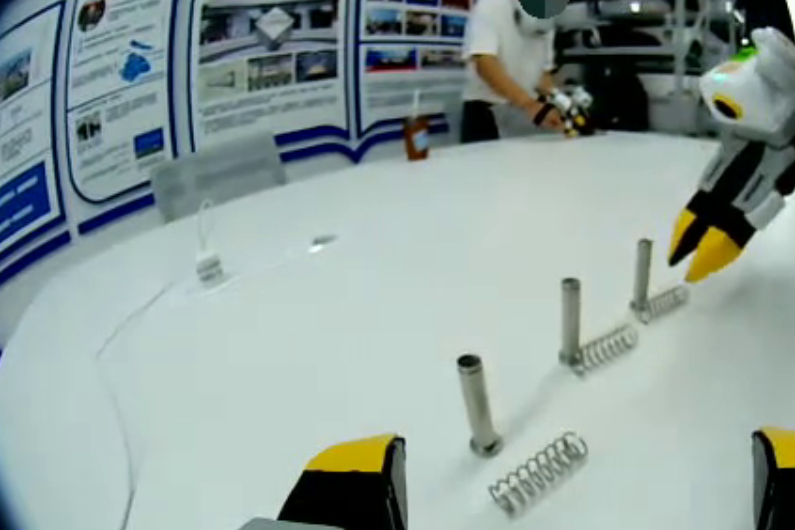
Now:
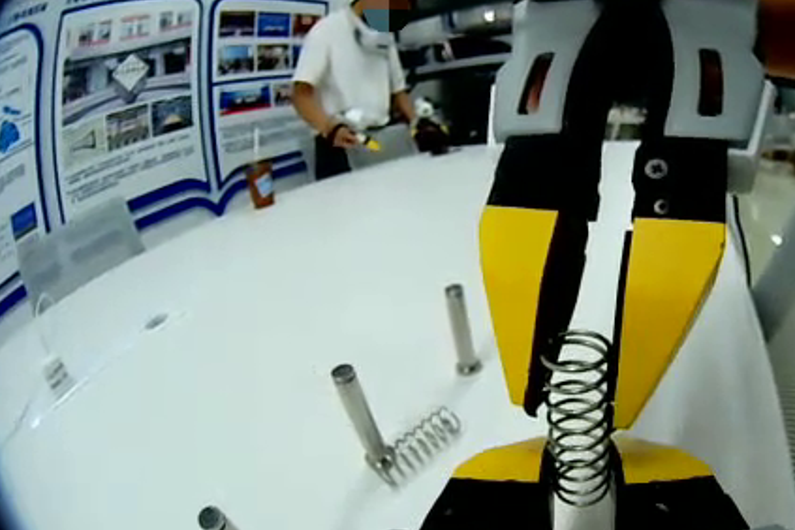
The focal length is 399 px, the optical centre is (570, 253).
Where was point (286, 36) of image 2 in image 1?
[435, 5]
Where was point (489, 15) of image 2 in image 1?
[635, 6]
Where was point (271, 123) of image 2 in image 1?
[418, 84]
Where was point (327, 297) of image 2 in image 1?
[506, 243]
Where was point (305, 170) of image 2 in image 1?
[448, 131]
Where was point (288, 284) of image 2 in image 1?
[463, 228]
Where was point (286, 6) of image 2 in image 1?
out of view
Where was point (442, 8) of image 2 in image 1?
out of view
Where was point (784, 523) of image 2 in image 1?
out of view
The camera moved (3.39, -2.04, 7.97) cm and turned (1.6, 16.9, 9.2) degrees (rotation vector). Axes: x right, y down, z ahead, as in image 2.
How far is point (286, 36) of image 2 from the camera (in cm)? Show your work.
In image 1: (435, 5)
Lens distortion: too large to triangulate
Estimated depth ≈ 176.1 cm
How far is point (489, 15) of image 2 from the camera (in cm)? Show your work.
In image 1: (635, 6)
Lens distortion: too large to triangulate
Estimated depth ≈ 269.6 cm
